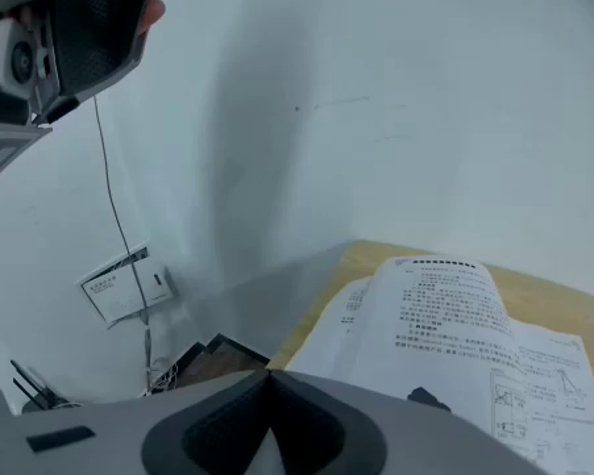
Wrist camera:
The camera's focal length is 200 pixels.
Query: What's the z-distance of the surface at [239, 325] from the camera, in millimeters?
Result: 741 millimeters
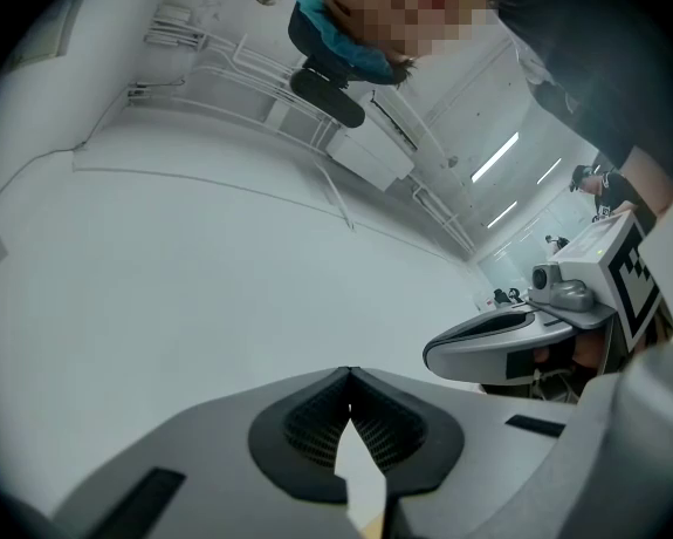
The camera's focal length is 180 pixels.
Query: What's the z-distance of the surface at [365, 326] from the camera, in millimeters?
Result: 726 millimeters
